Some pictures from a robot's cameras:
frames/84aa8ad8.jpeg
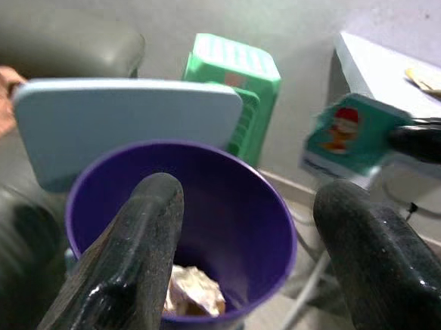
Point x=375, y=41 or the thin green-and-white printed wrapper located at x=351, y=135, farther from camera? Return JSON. {"estimate": "point x=375, y=41"}
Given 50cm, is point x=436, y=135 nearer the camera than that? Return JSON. {"estimate": true}
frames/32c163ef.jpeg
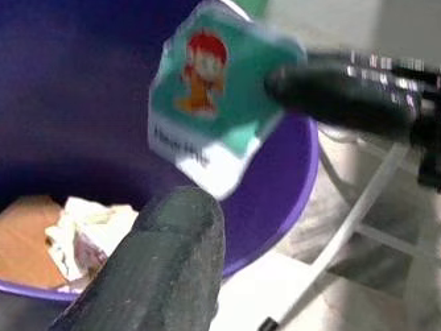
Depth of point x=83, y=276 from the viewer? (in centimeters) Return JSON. {"estimate_cm": 52.1}
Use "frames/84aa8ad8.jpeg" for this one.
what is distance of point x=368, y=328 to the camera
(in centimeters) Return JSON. {"estimate_cm": 6.7}
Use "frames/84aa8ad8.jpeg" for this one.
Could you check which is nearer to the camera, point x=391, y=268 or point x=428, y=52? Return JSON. {"estimate": "point x=391, y=268"}
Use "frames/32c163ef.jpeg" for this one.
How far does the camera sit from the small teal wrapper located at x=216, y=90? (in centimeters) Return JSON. {"estimate_cm": 27.3}
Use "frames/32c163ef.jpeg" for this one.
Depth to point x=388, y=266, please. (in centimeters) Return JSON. {"estimate_cm": 103.7}
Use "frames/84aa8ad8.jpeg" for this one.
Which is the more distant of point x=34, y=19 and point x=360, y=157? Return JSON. {"estimate": "point x=34, y=19"}
